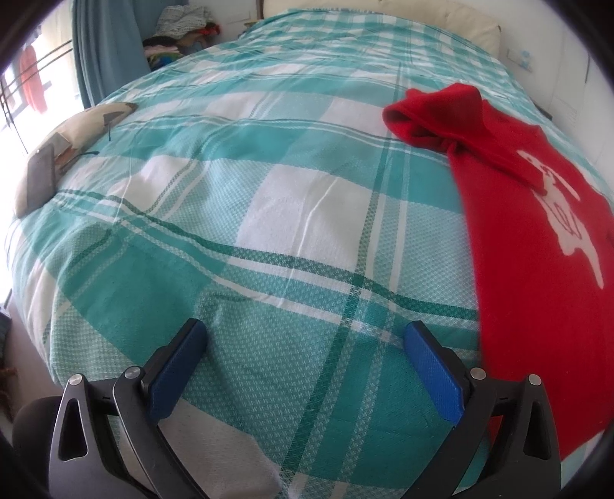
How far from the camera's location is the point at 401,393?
0.082 m

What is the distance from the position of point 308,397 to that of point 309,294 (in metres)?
0.049

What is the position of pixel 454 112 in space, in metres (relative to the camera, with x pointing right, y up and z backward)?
(0.162, 0.154, -0.183)

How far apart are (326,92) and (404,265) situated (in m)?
0.271

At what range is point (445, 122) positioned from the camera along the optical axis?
188 millimetres

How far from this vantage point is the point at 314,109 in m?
0.242

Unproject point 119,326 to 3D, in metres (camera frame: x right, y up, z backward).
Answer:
(-0.091, -0.035, -0.087)

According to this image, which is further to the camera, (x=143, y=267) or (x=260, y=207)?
(x=260, y=207)

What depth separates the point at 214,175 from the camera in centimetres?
18.0

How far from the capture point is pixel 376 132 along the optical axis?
0.714 feet

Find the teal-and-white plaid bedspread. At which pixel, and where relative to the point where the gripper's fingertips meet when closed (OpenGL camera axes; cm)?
(268, 214), offset (-2.2, 6.0, -1.7)

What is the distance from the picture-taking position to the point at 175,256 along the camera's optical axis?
121 mm

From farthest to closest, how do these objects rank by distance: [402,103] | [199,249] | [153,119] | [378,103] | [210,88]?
1. [210,88]
2. [153,119]
3. [378,103]
4. [402,103]
5. [199,249]

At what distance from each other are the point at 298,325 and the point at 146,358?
0.241 ft

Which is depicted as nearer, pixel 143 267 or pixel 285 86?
pixel 143 267

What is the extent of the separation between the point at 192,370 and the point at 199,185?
0.146 meters

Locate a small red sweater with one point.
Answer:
(537, 276)

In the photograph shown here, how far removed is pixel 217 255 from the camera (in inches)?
5.46

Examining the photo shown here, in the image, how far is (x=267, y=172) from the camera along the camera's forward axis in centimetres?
17.2
